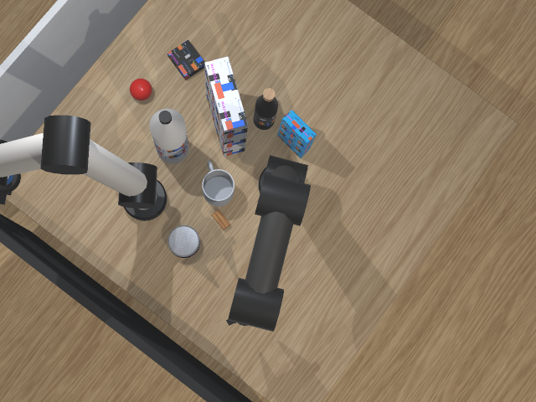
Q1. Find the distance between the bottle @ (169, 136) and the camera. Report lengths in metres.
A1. 1.87 m

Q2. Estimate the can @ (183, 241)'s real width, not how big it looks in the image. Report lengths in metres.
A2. 0.08 m

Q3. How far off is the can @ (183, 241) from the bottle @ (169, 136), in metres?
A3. 0.32 m

